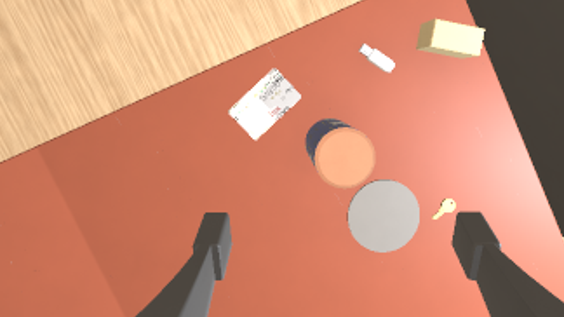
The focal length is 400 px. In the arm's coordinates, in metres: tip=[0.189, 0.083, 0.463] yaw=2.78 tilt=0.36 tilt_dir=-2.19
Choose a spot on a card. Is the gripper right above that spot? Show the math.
Card: pixel (265, 103)
Where the gripper would land: (286, 117)
Error right in the image ≈ -0.028 m
Error up in the image ≈ 0.019 m
Image right, in the arm's axes = (cos(yaw), sin(yaw)) = (cos(2.78), sin(2.78)) = (-0.935, 0.354)
Image up, in the arm's axes = (-sin(yaw), cos(yaw)) = (-0.354, -0.935)
Move = error right * image right + error up * image up = -0.028 * (-0.935, 0.354) + 0.019 * (-0.354, -0.935) = (0.019, -0.028) m
New position = tip + move = (0.189, 0.083) + (0.019, -0.028) = (0.208, 0.055) m
Length of the move = sqrt(0.019^2 + (-0.028)^2) = 0.034 m
Lined up (within 0.02 m)? 0.034 >= 0.02, so no
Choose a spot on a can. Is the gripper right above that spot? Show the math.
Can: pixel (340, 154)
Where the gripper would land: (286, 117)
Error right in the image ≈ 0.051 m
Error up in the image ≈ -0.029 m
Image right, in the arm's axes = (cos(yaw), sin(yaw)) = (cos(2.78), sin(2.78)) = (-0.935, 0.354)
Image up, in the arm's axes = (-sin(yaw), cos(yaw)) = (-0.354, -0.935)
Move = error right * image right + error up * image up = 0.051 * (-0.935, 0.354) + (-0.029) * (-0.354, -0.935) = (-0.037, 0.045) m
New position = tip + move = (0.189, 0.083) + (-0.037, 0.045) = (0.152, 0.128) m
Length of the move = sqrt((-0.037)^2 + 0.045^2) = 0.058 m
Lined up (within 0.02 m)? 0.058 >= 0.02, so no
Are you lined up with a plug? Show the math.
Plug: pixel (376, 58)
Where the gripper would land: (286, 117)
Error right in the image ≈ 0.120 m
Error up in the image ≈ 0.079 m
Image right, in the arm's axes = (cos(yaw), sin(yaw)) = (cos(2.78), sin(2.78)) = (-0.935, 0.354)
Image up, in the arm's axes = (-sin(yaw), cos(yaw)) = (-0.354, -0.935)
Move = error right * image right + error up * image up = 0.120 * (-0.935, 0.354) + 0.079 * (-0.354, -0.935) = (-0.140, -0.031) m
New position = tip + move = (0.189, 0.083) + (-0.140, -0.031) = (0.049, 0.052) m
Length of the move = sqrt((-0.140)^2 + (-0.031)^2) = 0.143 m
Lined up (within 0.02 m)? 0.143 >= 0.02, so no
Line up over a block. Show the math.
Block: pixel (449, 39)
Where the gripper would land: (286, 117)
Error right in the image ≈ 0.203 m
Error up in the image ≈ 0.099 m
Image right, in the arm's axes = (cos(yaw), sin(yaw)) = (cos(2.78), sin(2.78)) = (-0.935, 0.354)
Image up, in the arm's axes = (-sin(yaw), cos(yaw)) = (-0.354, -0.935)
Move = error right * image right + error up * image up = 0.203 * (-0.935, 0.354) + 0.099 * (-0.354, -0.935) = (-0.225, -0.021) m
New position = tip + move = (0.189, 0.083) + (-0.225, -0.021) = (-0.036, 0.062) m
Length of the move = sqrt((-0.225)^2 + (-0.021)^2) = 0.226 m
Lined up already (within 0.02 m)? 0.226 >= 0.02, so no
